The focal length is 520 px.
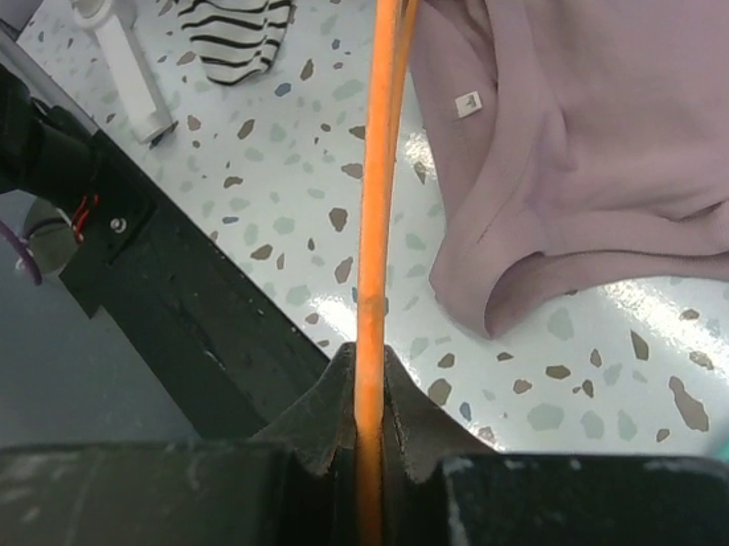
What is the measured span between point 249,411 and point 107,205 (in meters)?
0.245

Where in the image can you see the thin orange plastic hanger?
(380, 163)

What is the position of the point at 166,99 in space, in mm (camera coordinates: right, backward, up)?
(-186, -495, 163)

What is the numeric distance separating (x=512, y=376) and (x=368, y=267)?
0.242 meters

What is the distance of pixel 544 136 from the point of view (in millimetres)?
320

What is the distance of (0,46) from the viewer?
24.59 inches

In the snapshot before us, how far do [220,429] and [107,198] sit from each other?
0.245 m

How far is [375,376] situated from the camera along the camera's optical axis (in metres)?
0.096

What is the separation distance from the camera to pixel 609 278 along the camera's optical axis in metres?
0.305

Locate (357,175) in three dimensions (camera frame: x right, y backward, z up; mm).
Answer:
(-5, -391, 73)

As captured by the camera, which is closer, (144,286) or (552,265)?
(552,265)

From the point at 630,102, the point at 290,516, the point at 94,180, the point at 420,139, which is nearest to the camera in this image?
the point at 290,516

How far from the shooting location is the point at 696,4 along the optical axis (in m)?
0.296

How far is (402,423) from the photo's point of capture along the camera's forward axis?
85 millimetres

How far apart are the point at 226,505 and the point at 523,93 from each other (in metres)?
0.340

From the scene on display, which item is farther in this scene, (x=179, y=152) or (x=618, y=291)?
(x=179, y=152)

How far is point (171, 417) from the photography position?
0.404 m

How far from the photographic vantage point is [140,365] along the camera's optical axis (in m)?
0.427
